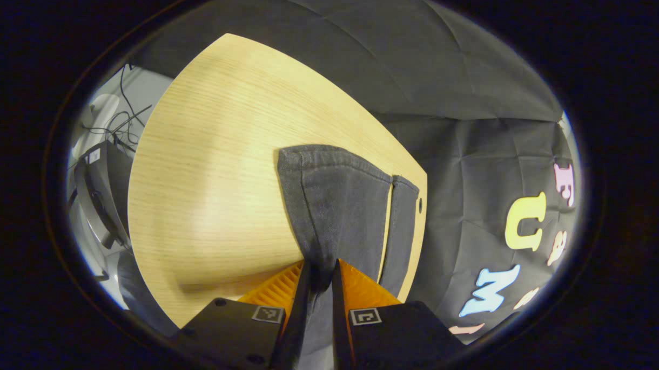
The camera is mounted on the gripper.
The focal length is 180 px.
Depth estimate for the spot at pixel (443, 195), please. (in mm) 887 millimetres
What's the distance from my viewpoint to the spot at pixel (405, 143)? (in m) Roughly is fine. 1.13 metres
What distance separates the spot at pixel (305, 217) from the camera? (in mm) 158 millimetres
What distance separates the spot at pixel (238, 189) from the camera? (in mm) 119 millimetres
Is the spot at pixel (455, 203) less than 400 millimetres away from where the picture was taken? nope
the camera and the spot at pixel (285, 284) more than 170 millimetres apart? nope
